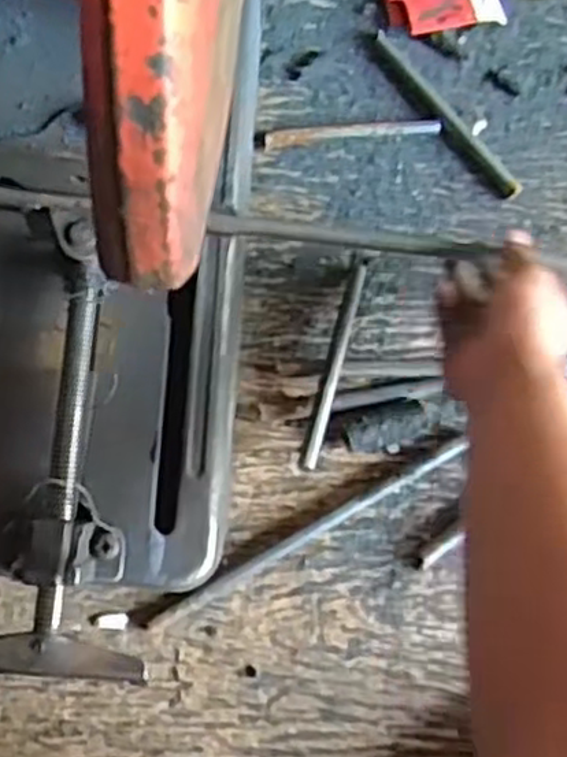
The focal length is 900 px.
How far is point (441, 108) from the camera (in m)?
0.661
